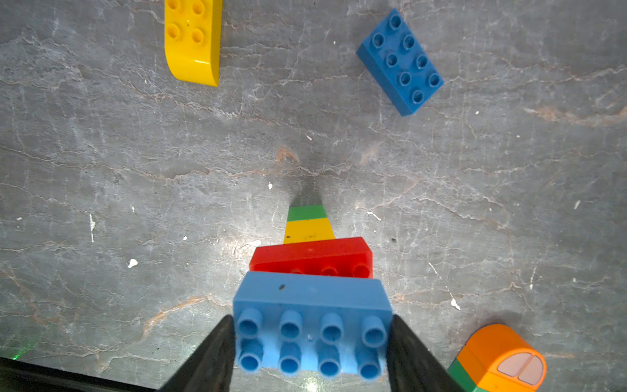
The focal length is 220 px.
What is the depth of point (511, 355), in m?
0.216
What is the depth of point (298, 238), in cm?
14.0
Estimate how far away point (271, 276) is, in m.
0.097
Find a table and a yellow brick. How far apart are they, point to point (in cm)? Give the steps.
Table: pixel (135, 170), depth ≈ 18.8 cm
Yellow brick: pixel (309, 230), depth ≈ 15.2 cm
Difference in the image plane ≈ 15.6 cm
Depth difference = 18.8 - 15.2 = 3.6 cm
Distance = √(difference in the image plane² + depth difference²) = √(15.6² + 3.6²) = 16.0 cm
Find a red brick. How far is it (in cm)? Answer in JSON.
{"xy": [312, 254], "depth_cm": 11.6}
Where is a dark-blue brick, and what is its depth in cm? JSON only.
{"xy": [400, 61], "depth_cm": 16.4}
